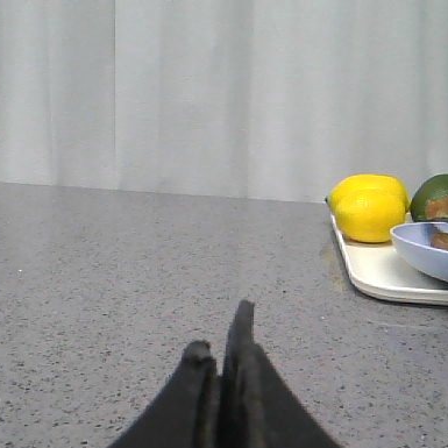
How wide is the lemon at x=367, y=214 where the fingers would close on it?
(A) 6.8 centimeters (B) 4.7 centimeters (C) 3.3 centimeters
A
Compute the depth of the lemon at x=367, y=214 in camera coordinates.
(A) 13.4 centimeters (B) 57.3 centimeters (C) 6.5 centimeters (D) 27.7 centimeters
B
